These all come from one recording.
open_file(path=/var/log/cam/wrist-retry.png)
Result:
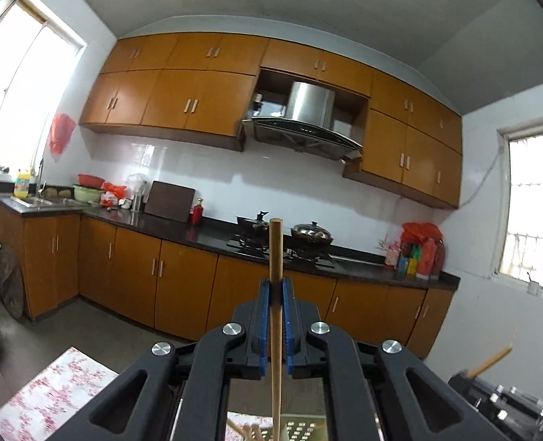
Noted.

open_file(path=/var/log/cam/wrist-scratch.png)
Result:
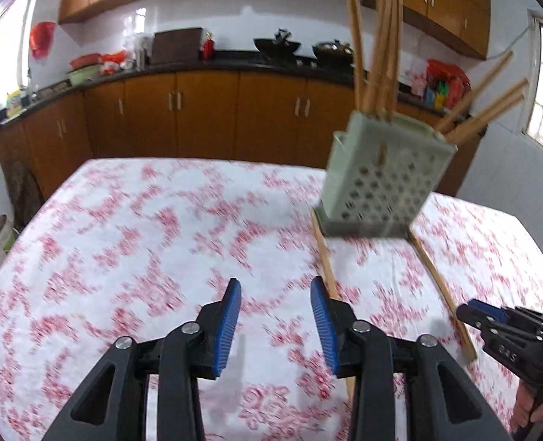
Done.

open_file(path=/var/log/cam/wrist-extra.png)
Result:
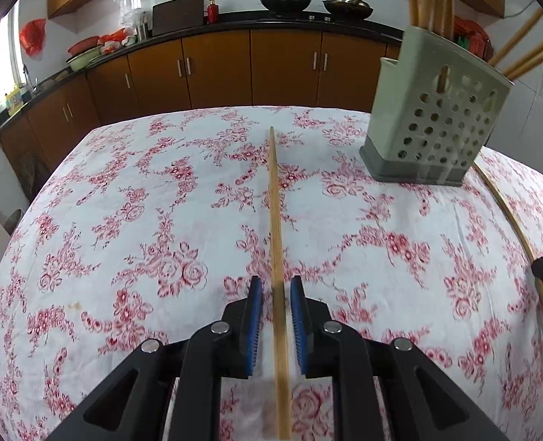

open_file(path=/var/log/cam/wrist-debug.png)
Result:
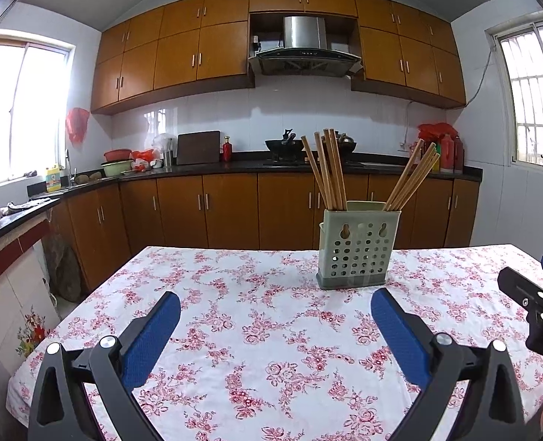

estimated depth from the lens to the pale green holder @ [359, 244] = 0.4 meters
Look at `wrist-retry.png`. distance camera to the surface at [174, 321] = 1.4 meters
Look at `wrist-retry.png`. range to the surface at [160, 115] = 1.5 meters
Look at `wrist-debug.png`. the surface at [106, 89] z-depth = 1.5 meters
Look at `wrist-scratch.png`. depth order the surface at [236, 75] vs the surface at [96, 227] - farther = The surface at [236, 75]
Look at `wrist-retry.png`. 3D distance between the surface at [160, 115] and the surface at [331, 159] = 1.5 meters
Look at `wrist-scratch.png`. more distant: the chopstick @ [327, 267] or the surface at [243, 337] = The chopstick @ [327, 267]
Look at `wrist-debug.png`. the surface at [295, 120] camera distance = 1.9 meters
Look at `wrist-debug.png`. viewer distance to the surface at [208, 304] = 0.3 meters
